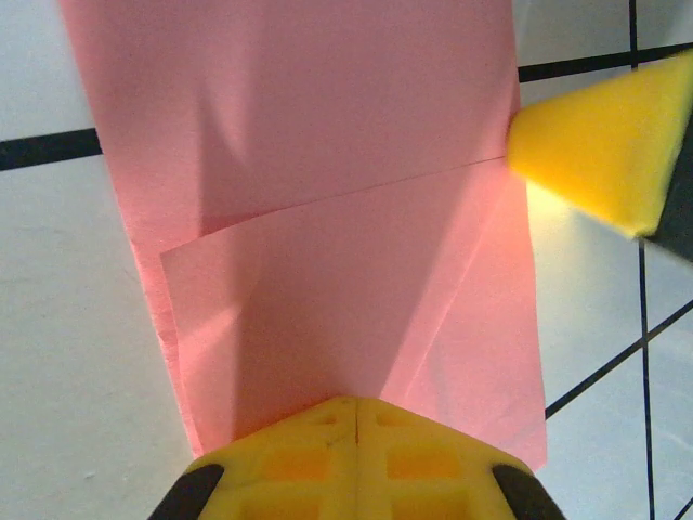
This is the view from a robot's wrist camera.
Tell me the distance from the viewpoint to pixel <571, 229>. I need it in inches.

5.1 inches

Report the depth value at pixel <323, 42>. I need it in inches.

3.2 inches

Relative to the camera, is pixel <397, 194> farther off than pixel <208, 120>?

yep

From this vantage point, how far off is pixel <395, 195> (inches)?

3.7 inches

